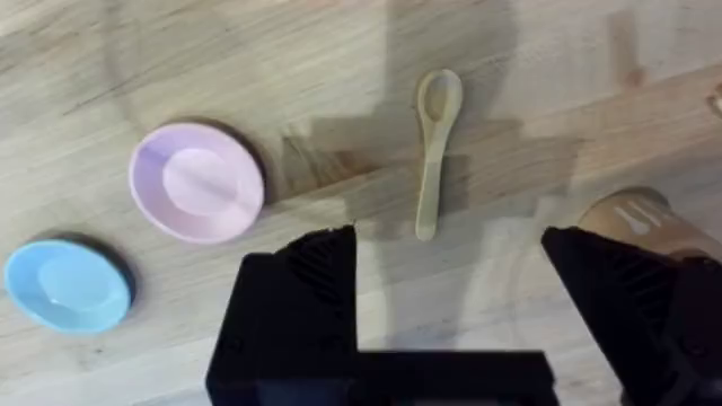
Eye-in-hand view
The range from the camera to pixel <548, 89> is 24.0 centimeters.
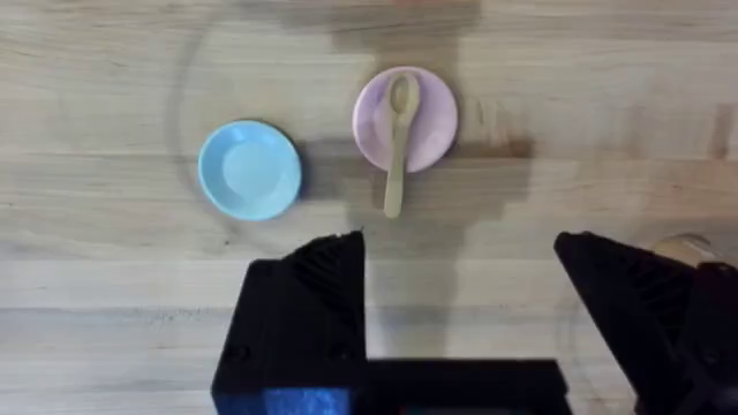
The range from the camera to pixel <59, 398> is 40.0 centimeters.
